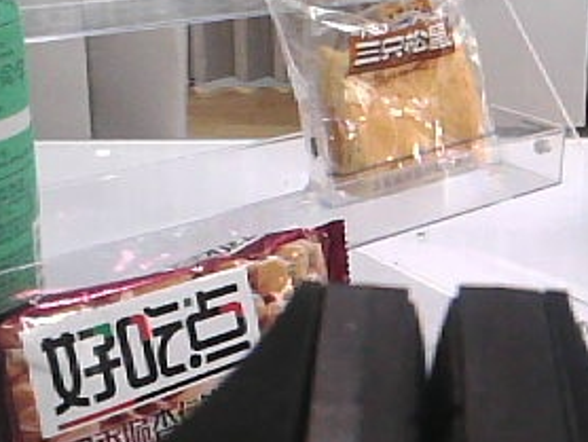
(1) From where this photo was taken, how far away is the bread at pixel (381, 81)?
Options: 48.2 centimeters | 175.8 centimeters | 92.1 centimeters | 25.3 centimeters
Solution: 48.2 centimeters
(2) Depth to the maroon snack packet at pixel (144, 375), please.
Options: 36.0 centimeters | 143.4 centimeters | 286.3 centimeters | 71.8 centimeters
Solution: 36.0 centimeters
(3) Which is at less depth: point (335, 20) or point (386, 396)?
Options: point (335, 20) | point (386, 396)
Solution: point (386, 396)
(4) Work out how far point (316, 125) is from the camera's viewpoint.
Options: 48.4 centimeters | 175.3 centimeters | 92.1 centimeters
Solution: 48.4 centimeters
